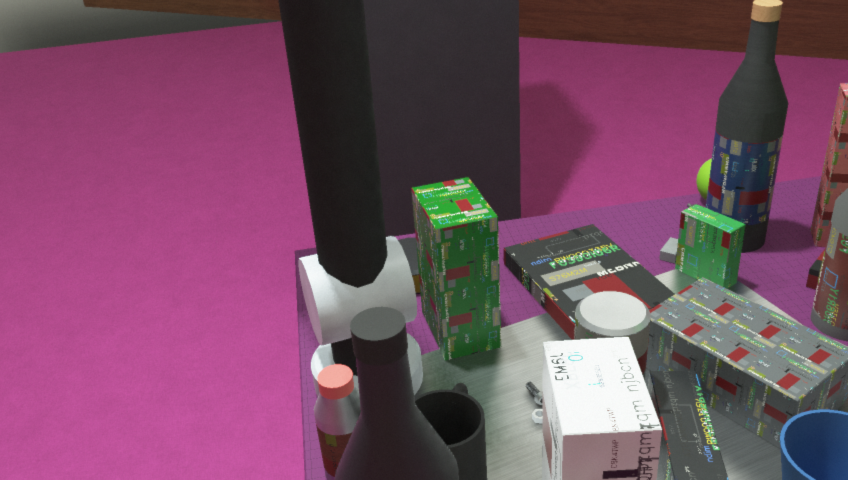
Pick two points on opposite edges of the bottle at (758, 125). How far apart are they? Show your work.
Physical size ≈ 7.3 cm
Edges: (717, 119), (783, 130)
Size in pixels = sqrt((783 - 717)^2 + (130 - 119)^2) = 67 px
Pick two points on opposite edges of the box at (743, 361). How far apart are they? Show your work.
Physical size ≈ 11.6 cm
Edges: (720, 412), (769, 309)
Size in pixels = sqrt((769 - 720)^2 + (412 - 309)^2) = 114 px
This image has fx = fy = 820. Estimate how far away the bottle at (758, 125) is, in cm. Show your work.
Depth = focal length * physical size / size in pixels = 820 * 7.3 / 67 = 89.3 cm
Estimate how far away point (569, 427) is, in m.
0.543
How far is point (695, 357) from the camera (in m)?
0.781
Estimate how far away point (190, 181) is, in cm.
313.1
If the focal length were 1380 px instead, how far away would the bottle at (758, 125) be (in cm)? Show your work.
Depth = focal length * physical size / size in pixels = 1380 * 7.3 / 67 = 150.4 cm
